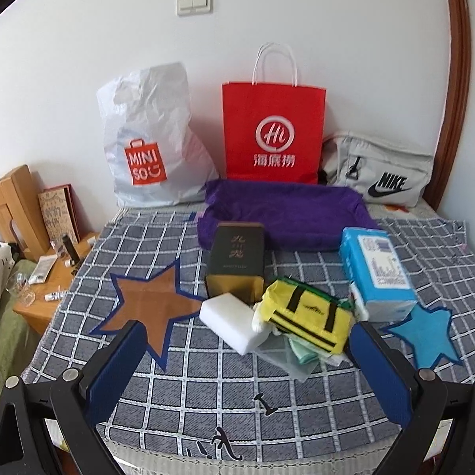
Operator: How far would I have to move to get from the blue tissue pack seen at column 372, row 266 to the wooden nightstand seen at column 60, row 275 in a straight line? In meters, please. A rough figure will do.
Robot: 0.83
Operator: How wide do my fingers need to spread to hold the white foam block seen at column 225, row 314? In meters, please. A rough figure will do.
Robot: 0.05
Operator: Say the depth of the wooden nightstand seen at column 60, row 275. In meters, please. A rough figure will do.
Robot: 0.60
